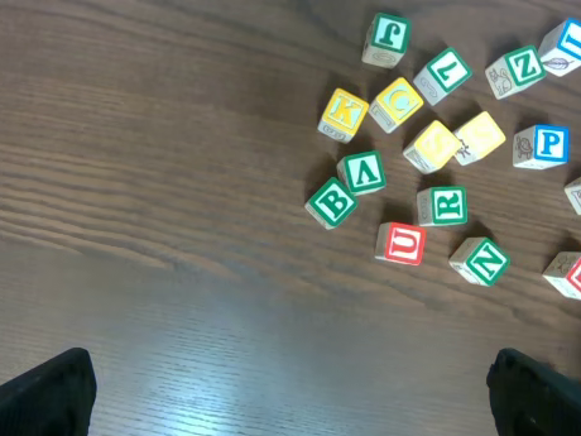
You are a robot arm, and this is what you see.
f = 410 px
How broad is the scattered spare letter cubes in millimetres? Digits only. 39
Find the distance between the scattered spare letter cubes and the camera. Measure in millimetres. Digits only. 334
